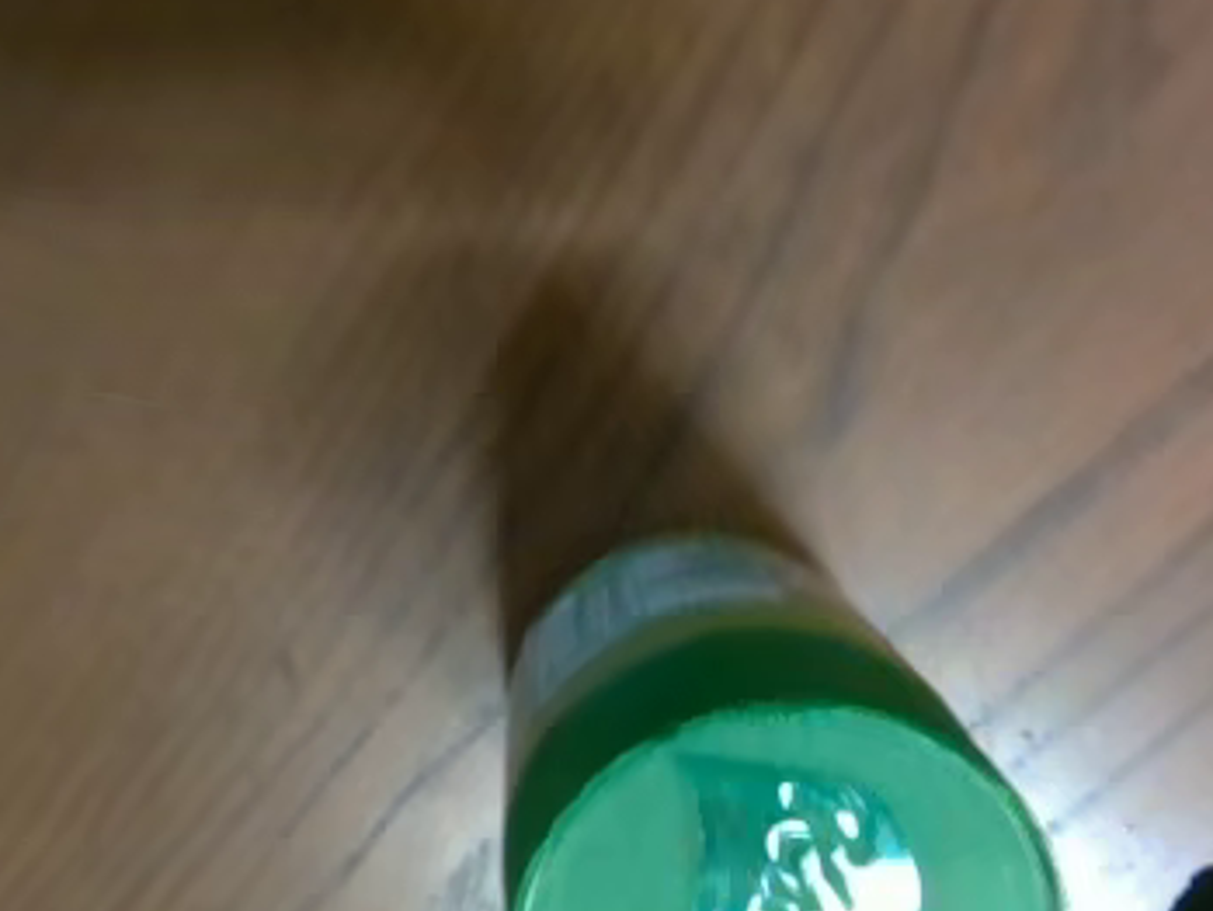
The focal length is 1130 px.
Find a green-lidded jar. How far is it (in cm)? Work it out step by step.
Pixel: (787, 891)
Edge pixels: (509, 853), (1044, 853)
Size in pixels = 1044 - 509 = 535 px
Real size ≈ 6.0 cm
Distance = focal length · real size / size in pixels = 1130 · 6.0 / 535 = 12.7 cm
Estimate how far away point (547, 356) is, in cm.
19.4
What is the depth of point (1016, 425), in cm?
19.4
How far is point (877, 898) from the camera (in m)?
0.128
